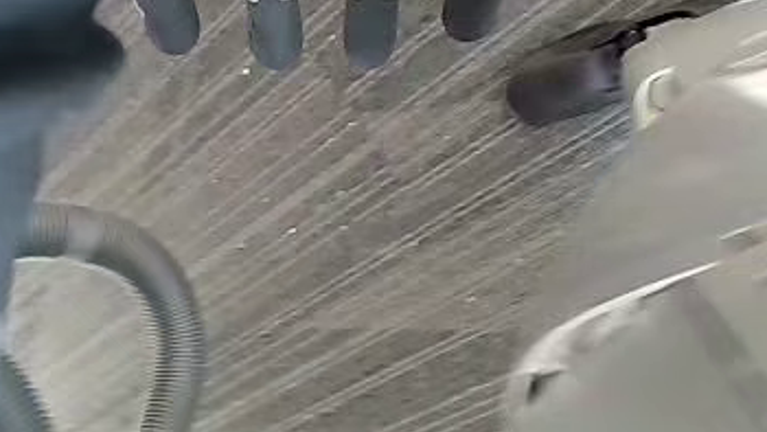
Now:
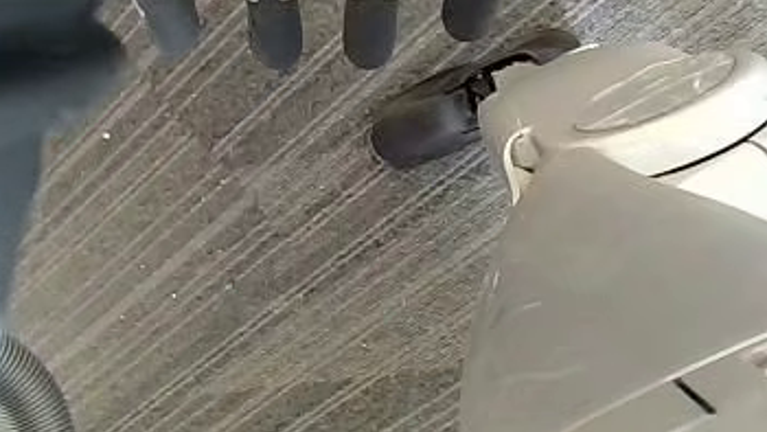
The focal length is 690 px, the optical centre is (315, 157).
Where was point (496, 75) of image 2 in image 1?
[650, 30]
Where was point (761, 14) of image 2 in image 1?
out of view
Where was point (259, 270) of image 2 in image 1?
[376, 214]
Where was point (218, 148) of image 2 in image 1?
[350, 90]
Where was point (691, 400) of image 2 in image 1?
moved
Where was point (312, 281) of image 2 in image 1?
[427, 230]
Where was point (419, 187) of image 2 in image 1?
[549, 146]
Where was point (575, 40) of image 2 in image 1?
out of view
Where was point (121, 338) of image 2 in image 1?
[237, 264]
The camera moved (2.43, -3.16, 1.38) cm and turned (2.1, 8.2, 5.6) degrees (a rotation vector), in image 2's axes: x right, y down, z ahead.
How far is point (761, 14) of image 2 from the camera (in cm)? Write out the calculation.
Same point in image 1: out of view, so can't triangulate
Depth ≈ 54.9 cm
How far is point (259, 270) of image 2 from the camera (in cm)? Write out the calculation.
Same point in image 1: (376, 214)
Lens distortion: small
Without the rotation = (376, 214) rotated by (-2.1, -8.2, -5.6) degrees = (284, 238)
Disparity in y = 238 - 270 = -32 px
Pixels from centre = 238 - 157 = 81 px
Depth = (focal length * move down - pixels from centre * move ahead) / disparity = (690 * (-3.16) - 81 * 1.38) / (-32) = (-2180.4 - 111.78) / (-32) = -2292.18 / (-32) = 71.6 cm
